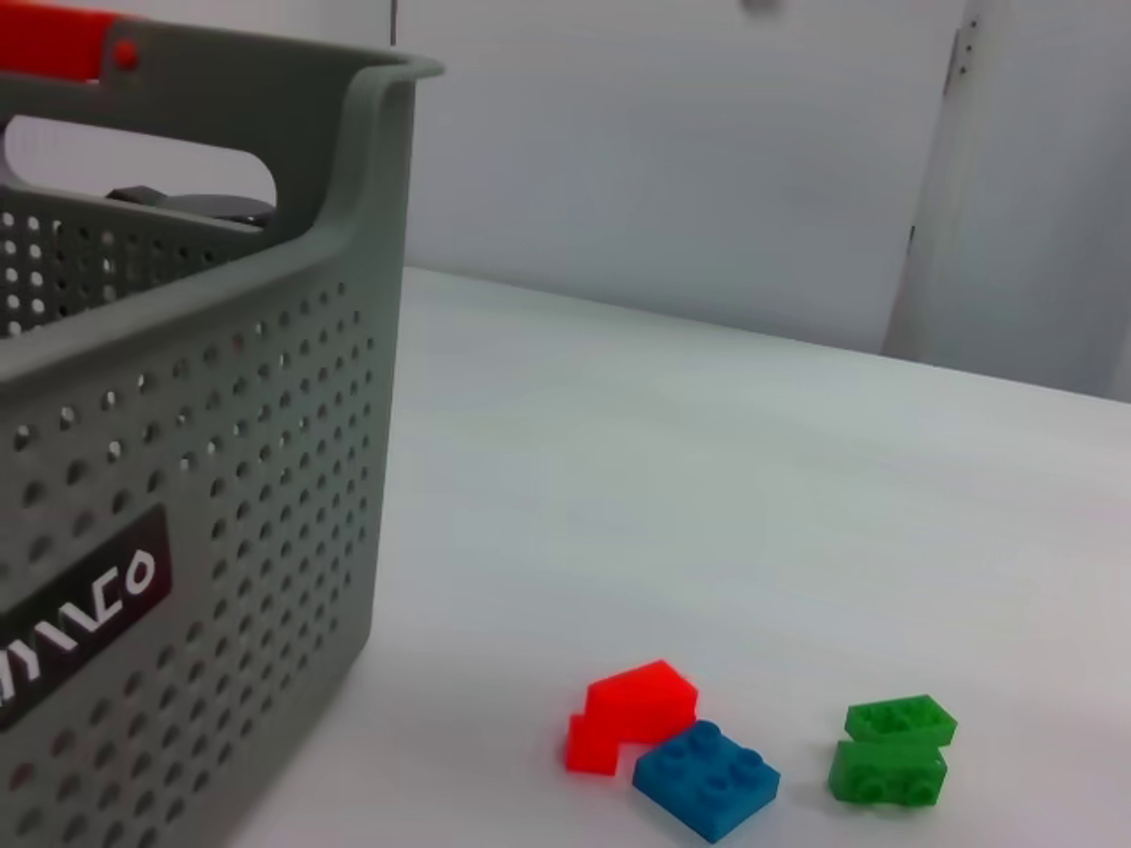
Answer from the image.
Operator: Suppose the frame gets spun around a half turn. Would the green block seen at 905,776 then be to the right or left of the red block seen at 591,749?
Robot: left
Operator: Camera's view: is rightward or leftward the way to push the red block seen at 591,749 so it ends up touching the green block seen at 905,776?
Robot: rightward
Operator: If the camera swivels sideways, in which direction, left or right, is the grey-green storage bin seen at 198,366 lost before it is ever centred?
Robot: right
